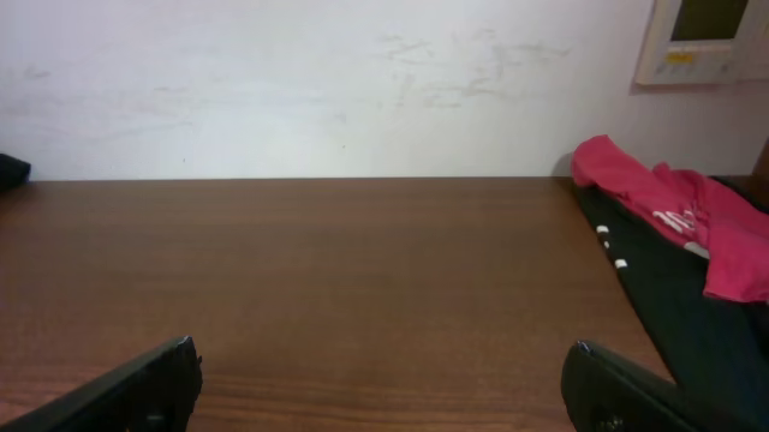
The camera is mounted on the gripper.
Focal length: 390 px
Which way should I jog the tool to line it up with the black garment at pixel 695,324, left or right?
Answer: For the black garment at pixel 695,324, it's right.
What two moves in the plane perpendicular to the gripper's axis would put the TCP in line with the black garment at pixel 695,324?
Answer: You'd move 26.4 cm right and 14.9 cm down.
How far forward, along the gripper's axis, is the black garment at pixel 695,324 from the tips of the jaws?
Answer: Approx. 18.8 cm.
